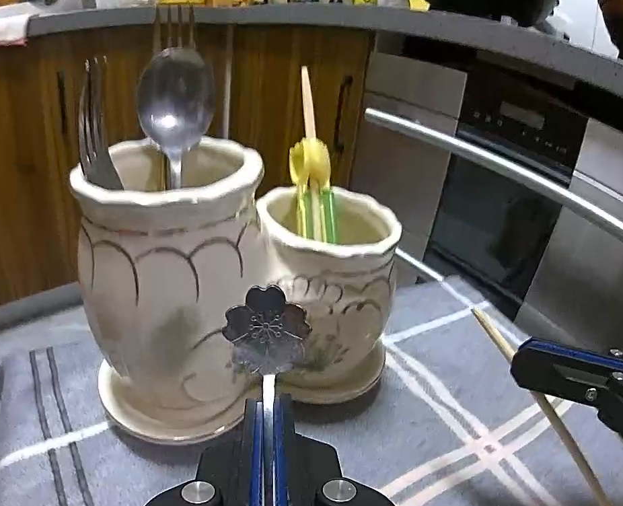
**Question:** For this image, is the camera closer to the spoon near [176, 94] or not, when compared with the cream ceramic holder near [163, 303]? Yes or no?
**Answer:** no

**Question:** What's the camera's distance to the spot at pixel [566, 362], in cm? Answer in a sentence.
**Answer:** Relative to the camera, the spot at pixel [566, 362] sits at a depth of 14.5 cm.

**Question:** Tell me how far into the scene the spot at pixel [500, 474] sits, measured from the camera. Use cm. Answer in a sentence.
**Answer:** The spot at pixel [500, 474] lies at roughly 22.1 cm from the camera.

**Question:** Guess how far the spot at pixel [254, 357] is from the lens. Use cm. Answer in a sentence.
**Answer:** Relative to the camera, the spot at pixel [254, 357] sits at a depth of 13.7 cm.

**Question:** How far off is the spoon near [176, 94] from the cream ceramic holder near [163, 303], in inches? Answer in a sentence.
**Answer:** The distance of the cream ceramic holder near [163, 303] from the spoon near [176, 94] is about 3.9 in.

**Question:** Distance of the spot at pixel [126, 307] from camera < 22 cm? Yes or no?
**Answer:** yes

